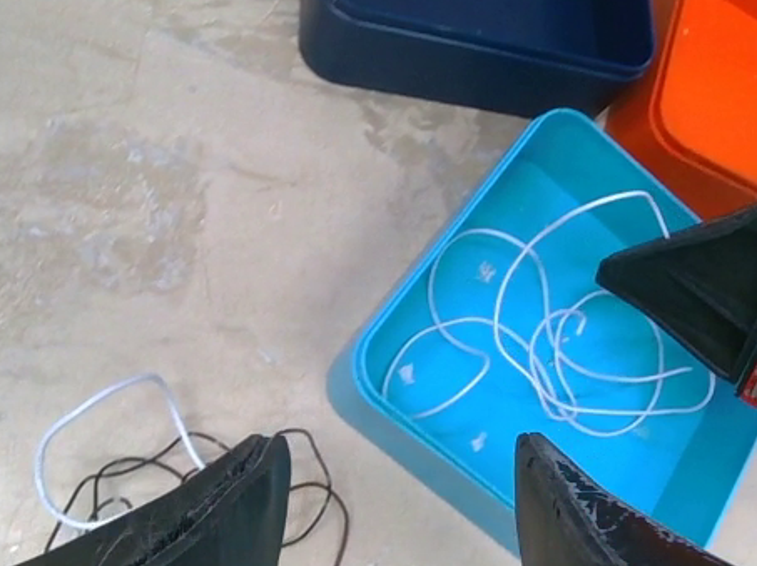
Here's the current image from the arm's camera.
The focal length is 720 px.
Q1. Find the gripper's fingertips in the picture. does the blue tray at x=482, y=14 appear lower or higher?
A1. higher

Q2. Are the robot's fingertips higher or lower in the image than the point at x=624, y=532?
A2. higher

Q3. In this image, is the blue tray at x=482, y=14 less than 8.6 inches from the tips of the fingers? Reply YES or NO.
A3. NO

